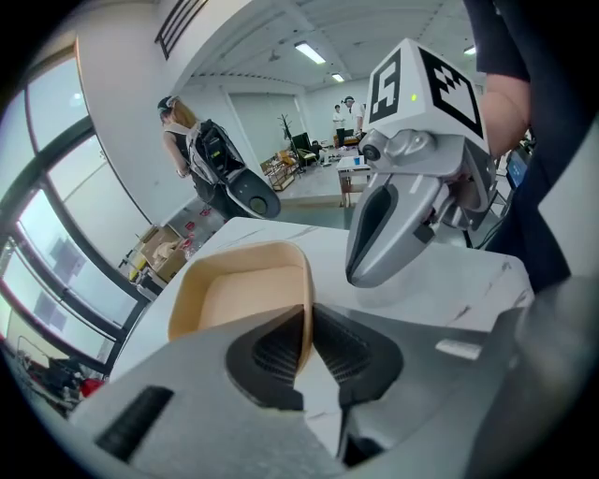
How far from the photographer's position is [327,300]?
170 mm

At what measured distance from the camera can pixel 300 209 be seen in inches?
79.07

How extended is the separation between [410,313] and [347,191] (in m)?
1.687

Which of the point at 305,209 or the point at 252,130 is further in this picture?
the point at 252,130

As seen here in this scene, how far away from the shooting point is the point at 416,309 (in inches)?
4.92

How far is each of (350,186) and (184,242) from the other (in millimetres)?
2026

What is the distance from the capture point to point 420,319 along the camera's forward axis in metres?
0.116

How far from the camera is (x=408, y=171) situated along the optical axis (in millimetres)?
95

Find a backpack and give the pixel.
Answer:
(192, 144)

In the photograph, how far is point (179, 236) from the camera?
1389 millimetres

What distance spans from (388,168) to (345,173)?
138.4 cm

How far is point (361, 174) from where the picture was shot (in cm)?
124.1

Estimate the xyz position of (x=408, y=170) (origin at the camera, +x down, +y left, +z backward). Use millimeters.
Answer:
(-56, -87, -94)

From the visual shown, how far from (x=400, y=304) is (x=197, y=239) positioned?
2.011 meters

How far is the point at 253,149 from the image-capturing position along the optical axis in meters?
2.827

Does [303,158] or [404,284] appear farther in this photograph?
[303,158]

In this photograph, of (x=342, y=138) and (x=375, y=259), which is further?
(x=342, y=138)

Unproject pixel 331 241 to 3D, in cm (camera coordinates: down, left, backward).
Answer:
(0.7, -5.0, -24.2)

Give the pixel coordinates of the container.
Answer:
[238,300]
